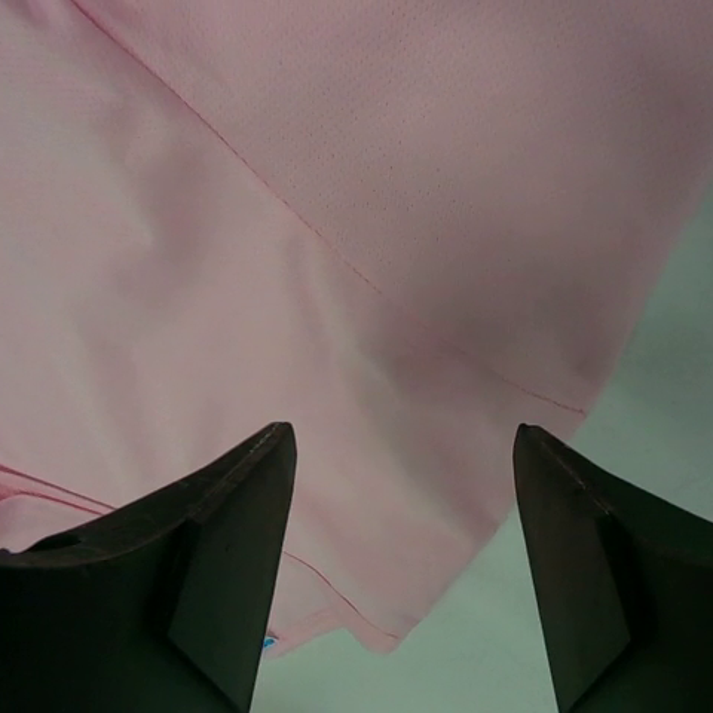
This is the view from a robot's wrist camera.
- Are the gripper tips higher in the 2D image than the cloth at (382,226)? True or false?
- False
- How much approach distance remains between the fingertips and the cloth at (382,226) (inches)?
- 2.0 in
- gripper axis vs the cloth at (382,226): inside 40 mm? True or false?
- True
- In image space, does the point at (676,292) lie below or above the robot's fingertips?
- Above
